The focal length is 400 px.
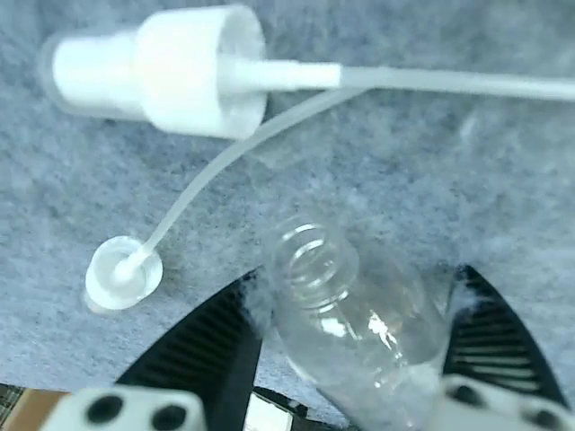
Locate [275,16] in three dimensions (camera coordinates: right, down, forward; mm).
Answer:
(-2, -36, 75)

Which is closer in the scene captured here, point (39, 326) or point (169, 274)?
point (169, 274)

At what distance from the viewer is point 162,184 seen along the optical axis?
11.7 centimetres

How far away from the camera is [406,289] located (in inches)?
4.36

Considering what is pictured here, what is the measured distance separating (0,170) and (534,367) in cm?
15.5

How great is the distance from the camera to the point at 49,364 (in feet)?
0.97

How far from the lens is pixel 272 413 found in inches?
9.76

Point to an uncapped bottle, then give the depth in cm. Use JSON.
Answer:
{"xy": [359, 337], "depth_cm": 10.9}

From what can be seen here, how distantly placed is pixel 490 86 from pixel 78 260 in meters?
0.16

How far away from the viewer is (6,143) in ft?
0.39

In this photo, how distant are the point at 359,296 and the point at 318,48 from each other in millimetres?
63

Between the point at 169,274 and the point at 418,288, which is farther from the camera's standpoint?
the point at 169,274

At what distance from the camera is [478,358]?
0.274 feet

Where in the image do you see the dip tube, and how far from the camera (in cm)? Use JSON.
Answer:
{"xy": [449, 81], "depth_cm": 7.4}

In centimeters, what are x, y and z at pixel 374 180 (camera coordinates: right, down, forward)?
(2.1, -0.8, 9.8)

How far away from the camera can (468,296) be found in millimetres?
101

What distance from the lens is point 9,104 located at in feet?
0.35

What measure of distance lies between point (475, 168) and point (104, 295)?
0.12 meters

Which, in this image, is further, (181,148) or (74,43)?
(181,148)
